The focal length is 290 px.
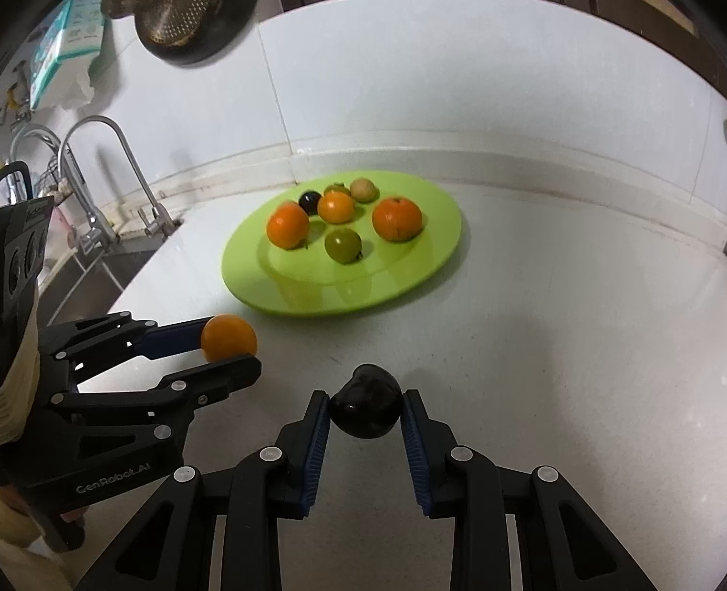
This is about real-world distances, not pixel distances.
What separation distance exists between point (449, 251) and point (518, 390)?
106 millimetres

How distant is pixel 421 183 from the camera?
28.4 centimetres

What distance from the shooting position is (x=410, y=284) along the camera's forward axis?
0.186 m

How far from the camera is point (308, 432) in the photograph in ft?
0.282

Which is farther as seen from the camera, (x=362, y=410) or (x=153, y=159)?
(x=153, y=159)

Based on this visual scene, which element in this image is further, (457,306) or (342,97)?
(342,97)

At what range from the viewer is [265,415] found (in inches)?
6.20

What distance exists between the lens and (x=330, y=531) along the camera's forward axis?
0.351 ft

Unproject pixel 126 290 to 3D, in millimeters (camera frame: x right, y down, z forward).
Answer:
(-309, -13, 293)

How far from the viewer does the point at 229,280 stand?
0.734 ft

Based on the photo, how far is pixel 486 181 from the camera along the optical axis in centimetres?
30.7

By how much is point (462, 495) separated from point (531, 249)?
0.221m

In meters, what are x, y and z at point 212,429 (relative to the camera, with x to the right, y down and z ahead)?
(-0.095, 0.082, 0.153)

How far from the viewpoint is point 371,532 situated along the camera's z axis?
0.105 m

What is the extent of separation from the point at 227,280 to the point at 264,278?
0.107ft

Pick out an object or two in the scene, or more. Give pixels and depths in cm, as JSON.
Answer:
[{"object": "dark plum", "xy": [367, 406], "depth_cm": 10.4}, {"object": "white counter", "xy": [576, 325], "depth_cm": 16.5}]

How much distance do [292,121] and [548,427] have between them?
407 mm

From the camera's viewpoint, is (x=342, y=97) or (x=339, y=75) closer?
(x=339, y=75)
